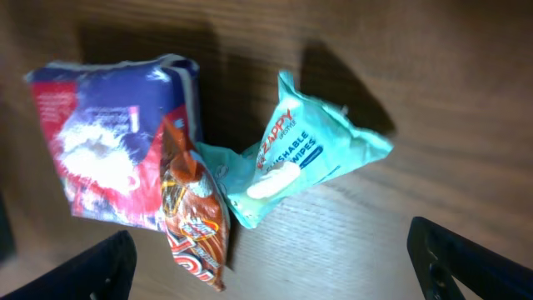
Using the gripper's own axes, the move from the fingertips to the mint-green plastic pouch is 2.8 centimeters right, 0.6 centimeters up and 7.3 centimeters forward.
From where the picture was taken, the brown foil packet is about 18.2 centimeters away.
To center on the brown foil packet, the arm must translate left.
